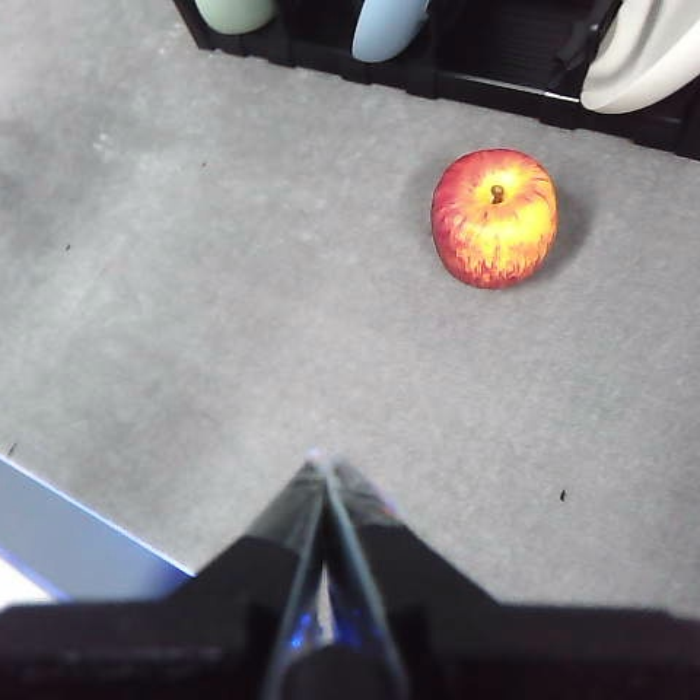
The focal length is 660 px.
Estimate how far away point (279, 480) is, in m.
0.388
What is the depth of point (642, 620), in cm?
5.8
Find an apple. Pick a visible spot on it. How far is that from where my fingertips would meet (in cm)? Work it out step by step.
Where the fingertips would meet: pixel (326, 474), depth ≈ 13.4 cm
Apple: pixel (495, 204), depth ≈ 35.4 cm
Ahead = object depth − fingertip depth = 35.4 − 13.4 = 22.0 cm
Right of the fingertips ≈ 9.1 cm
Down from the fingertips ≈ -10.3 cm
Total distance = √(ahead² + right² + down²) = √(22.0² + 9.1² + (-10.3)²) = 25.9 cm
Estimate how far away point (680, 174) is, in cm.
40.1
